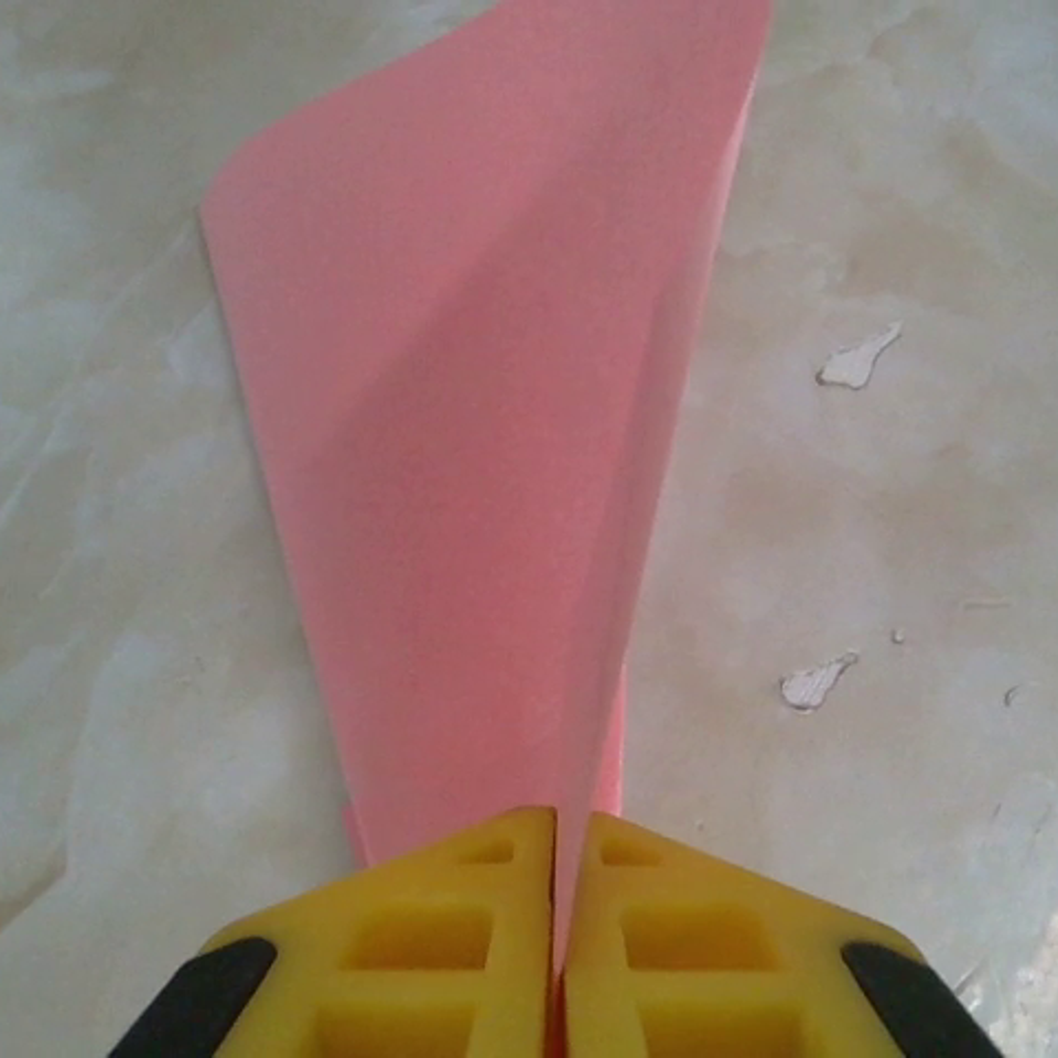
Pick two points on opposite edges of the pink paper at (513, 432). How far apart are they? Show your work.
Actual size ≈ 6.7 cm
Edge pixels: (244, 382), (664, 461)
Size in pixels = √((664 - 244)² + (461 - 382)²) = 427 px
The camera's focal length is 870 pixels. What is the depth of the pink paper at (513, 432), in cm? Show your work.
Distance = focal length · actual size / size in pixels = 870 · 6.7 / 427 = 13.7 cm
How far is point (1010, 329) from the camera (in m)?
0.141
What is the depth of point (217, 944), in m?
0.063
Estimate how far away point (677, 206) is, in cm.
14.8
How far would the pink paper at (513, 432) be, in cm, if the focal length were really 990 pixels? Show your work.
Distance = focal length · actual size / size in pixels = 990 · 6.7 / 427 = 15.5 cm
